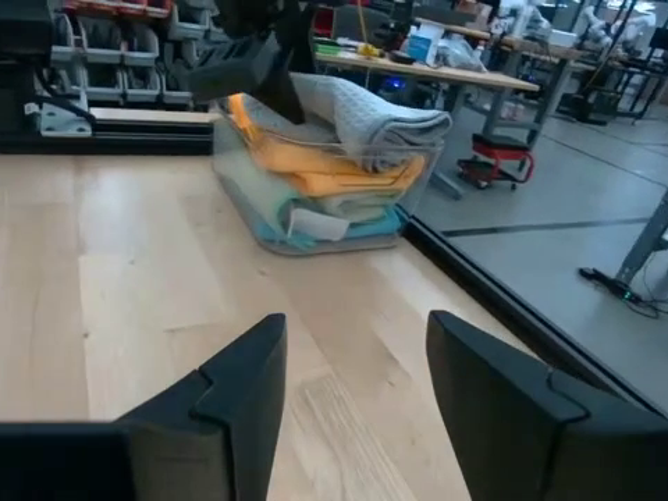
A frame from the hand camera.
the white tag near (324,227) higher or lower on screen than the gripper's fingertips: higher
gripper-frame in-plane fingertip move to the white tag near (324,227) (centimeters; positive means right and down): (-0.1, 6.0)
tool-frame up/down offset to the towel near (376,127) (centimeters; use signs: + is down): -2.6
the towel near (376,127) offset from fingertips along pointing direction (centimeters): 24.8
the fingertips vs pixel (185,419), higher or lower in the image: higher
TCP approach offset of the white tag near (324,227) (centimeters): 27.4
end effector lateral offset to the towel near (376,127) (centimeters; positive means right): 3.6
